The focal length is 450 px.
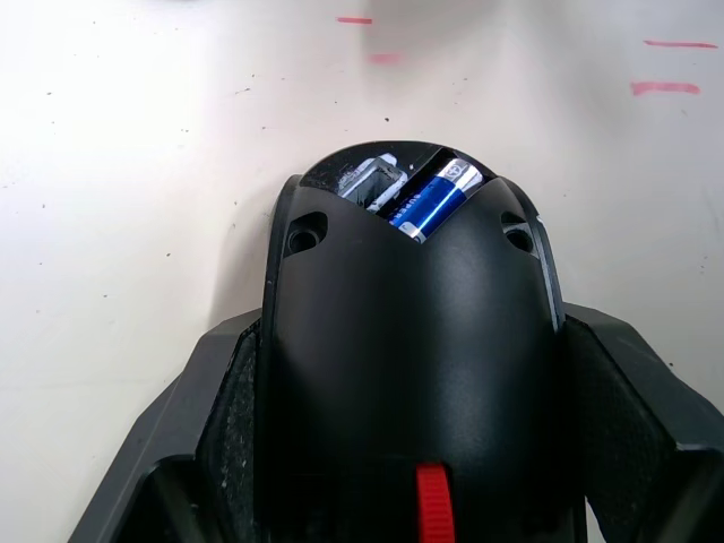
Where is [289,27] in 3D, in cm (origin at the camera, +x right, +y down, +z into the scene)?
(-2.5, -8.0, 14.6)

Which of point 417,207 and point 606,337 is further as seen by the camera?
point 417,207

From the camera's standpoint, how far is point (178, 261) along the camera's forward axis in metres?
0.110

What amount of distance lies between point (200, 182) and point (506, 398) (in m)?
0.093

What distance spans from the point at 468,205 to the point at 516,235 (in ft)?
0.041

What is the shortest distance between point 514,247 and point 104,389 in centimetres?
9.4

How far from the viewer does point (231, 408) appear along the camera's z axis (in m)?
0.065

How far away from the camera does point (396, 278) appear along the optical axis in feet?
0.267

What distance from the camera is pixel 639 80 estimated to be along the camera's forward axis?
0.472 ft

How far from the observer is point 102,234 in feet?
0.372

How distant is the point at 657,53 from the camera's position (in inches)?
5.82

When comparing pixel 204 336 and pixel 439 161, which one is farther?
pixel 439 161

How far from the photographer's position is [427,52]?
0.477ft

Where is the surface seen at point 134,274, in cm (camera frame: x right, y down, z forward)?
(-5.7, 0.1, 10.9)

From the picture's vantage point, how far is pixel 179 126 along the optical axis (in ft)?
0.417

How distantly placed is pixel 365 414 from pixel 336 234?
3.4 centimetres

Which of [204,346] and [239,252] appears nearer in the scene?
[204,346]

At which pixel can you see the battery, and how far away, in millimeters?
[429,201], 94 millimeters
